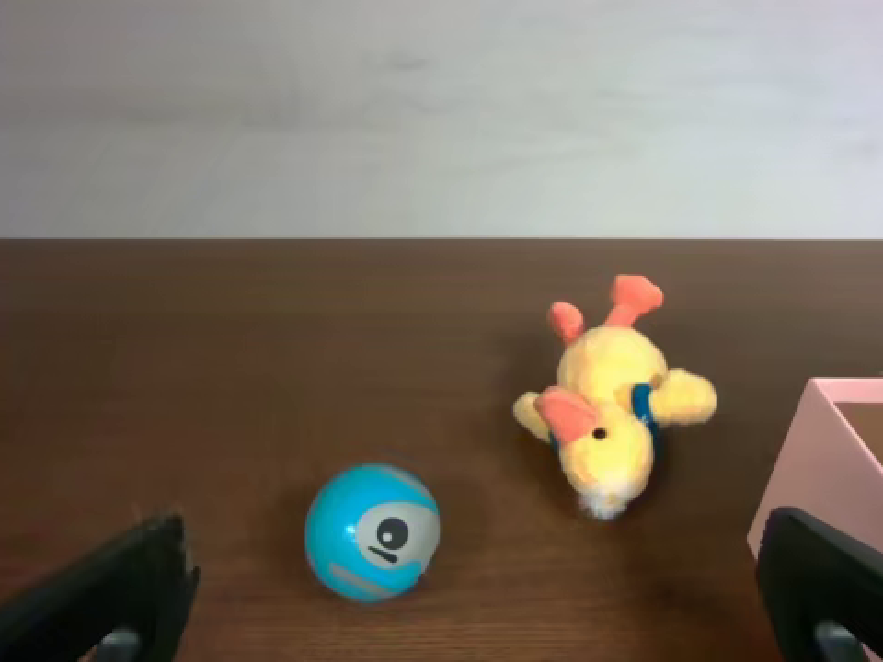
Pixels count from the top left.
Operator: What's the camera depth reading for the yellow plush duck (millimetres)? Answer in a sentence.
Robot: In camera coordinates, the yellow plush duck has a depth of 327 millimetres.
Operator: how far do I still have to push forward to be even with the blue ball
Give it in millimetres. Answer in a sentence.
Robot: Counting only the direction the gripper points, the blue ball is ahead of the jaw tips by 111 millimetres.
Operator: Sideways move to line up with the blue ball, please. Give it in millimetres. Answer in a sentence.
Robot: Laterally, the blue ball lies away from the gripper tips by 44 millimetres to the left.
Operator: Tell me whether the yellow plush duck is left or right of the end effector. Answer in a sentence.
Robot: Measured against the claw, the yellow plush duck lies right.
